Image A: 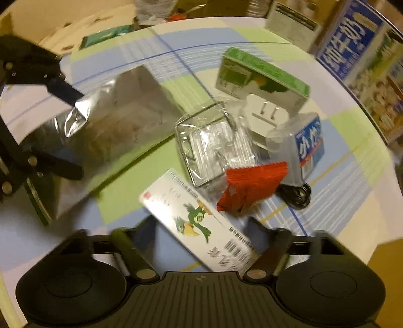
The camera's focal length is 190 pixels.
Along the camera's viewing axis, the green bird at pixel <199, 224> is 14 centimetres out.
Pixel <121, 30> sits 50 centimetres from the camera.
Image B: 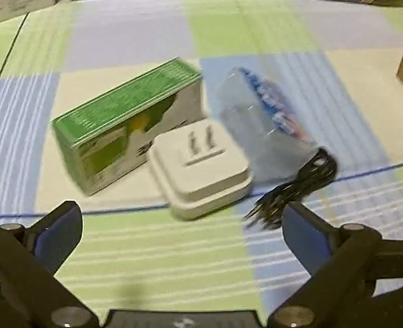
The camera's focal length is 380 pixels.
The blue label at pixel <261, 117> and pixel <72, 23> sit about 30 centimetres from each other.
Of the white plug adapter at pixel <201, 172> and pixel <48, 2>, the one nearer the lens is the white plug adapter at pixel <201, 172>.
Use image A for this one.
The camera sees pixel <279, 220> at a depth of 17 centimetres.
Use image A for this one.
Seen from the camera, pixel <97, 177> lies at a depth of 14 centimetres.
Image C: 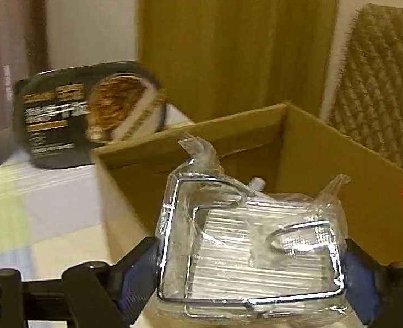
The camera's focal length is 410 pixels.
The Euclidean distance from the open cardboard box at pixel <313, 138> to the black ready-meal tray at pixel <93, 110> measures 29 centimetres.
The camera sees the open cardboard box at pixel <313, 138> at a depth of 40 centimetres.
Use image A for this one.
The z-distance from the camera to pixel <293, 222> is 17 centimetres.
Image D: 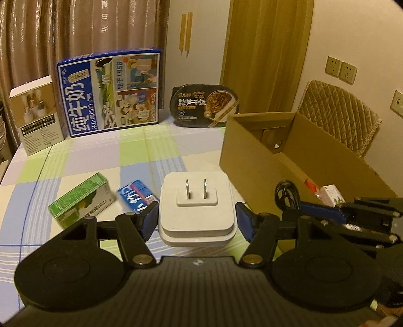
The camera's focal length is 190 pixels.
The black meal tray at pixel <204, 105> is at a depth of 54 centimetres.
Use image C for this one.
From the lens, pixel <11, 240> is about 41 centimetres away.
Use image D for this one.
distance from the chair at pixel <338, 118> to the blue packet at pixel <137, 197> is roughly 84 centimetres
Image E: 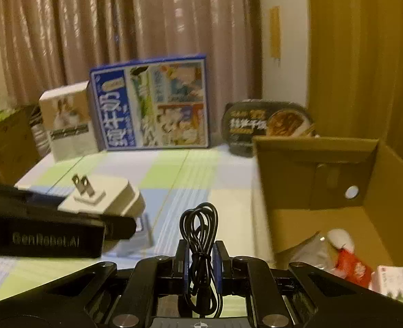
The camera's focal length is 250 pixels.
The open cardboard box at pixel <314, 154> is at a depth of 35 centimetres.
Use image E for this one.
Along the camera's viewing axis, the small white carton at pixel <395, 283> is 19 centimetres out.
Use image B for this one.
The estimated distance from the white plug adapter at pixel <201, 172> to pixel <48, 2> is 36 centimetres.
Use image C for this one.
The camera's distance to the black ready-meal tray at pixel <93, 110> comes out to 52 centimetres.
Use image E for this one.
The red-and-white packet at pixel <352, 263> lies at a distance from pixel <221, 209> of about 24 centimetres.
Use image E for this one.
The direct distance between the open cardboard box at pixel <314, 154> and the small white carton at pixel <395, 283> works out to 22 centimetres.
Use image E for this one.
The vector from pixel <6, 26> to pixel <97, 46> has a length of 88 centimetres.
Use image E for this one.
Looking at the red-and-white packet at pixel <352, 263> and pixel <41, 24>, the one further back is pixel <41, 24>.
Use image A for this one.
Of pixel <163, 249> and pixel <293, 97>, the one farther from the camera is pixel <293, 97>.
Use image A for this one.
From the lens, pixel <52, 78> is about 11 centimetres away.
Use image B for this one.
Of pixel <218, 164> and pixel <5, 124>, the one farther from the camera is pixel <5, 124>.
